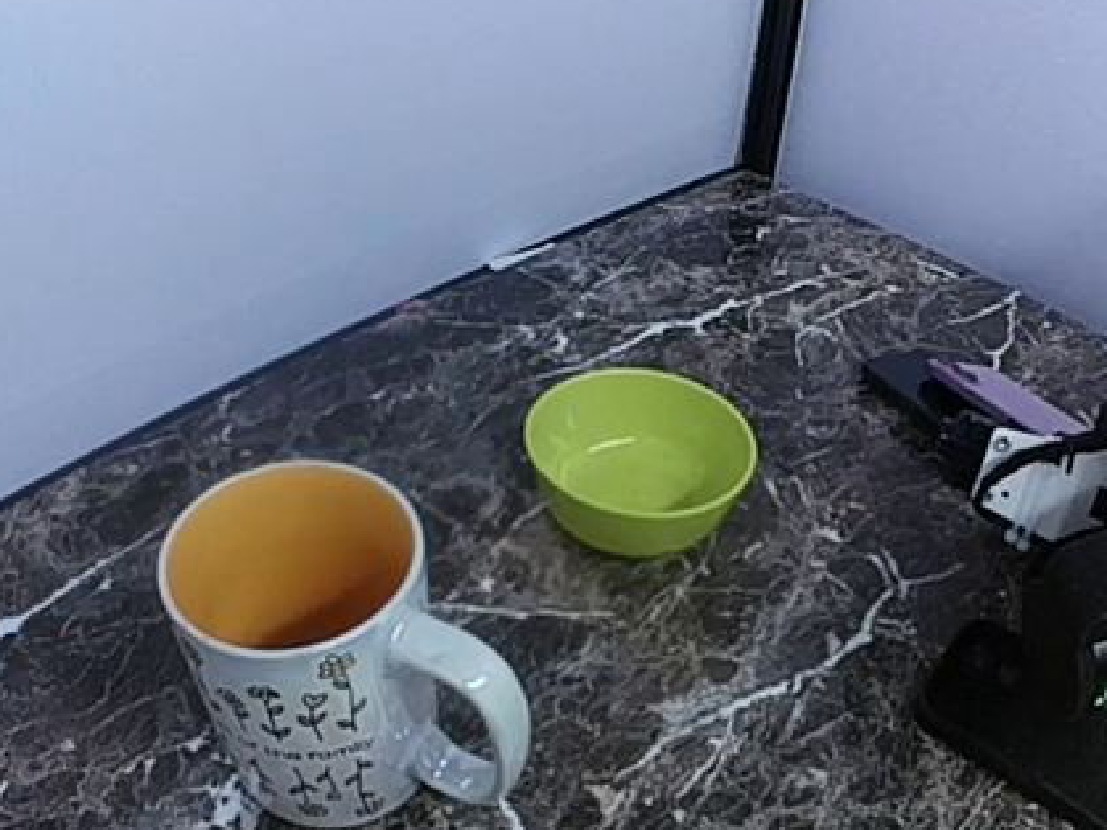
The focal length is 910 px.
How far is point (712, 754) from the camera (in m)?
0.37
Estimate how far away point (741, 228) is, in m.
0.74
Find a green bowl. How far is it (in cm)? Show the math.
Position in the image: (640, 453)
Opposite edges: (535, 463), (754, 463)
Size in the image = 754 − 535 = 219 px
Physical size ≈ 10.9 cm
Depth = focal length × physical size ÷ size in the image = 910 × 10.9 ÷ 219 = 45.3 cm
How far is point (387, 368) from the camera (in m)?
0.56
